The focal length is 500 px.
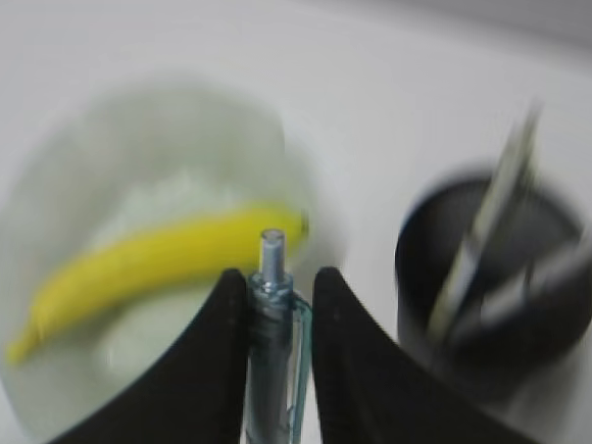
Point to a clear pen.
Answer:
(274, 348)

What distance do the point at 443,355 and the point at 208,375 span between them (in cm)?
18.2

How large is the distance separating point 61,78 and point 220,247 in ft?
0.71

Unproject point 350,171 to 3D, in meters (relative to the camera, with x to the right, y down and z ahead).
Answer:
(0.033, -0.031, 0.306)

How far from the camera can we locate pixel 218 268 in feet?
0.86

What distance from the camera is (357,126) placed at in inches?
12.31

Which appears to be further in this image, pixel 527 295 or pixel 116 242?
pixel 116 242

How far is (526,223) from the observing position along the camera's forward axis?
0.723 feet

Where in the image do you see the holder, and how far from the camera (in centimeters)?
(499,362), 21.7 centimeters

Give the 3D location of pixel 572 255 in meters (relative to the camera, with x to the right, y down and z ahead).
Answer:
(0.105, 0.013, 0.194)

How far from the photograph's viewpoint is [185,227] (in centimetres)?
26.2

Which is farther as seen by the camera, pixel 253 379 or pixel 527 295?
pixel 527 295

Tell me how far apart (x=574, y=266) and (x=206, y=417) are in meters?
0.17

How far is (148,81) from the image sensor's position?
35.4 cm

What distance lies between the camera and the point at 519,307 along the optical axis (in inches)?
8.05

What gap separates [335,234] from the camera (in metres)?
0.30

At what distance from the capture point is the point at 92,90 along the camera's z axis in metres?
0.36

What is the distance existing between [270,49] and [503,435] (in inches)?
12.57
